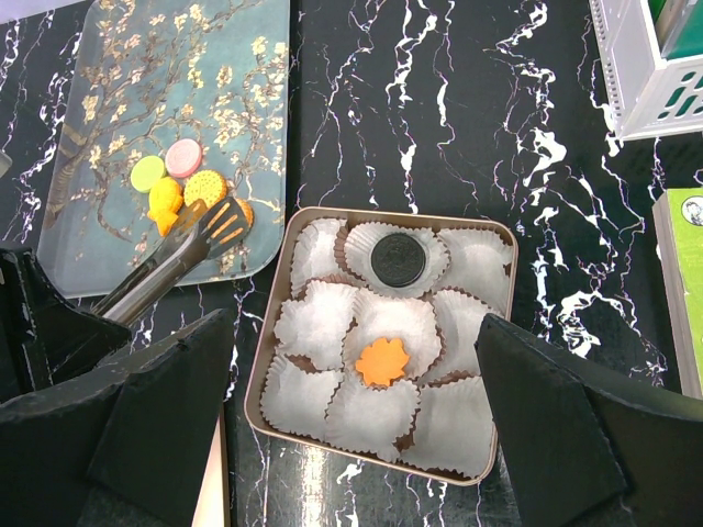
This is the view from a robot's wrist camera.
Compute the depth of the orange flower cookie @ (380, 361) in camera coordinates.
34.2 cm

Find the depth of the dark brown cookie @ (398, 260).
36.9 cm

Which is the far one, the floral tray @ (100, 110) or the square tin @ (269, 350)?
the floral tray

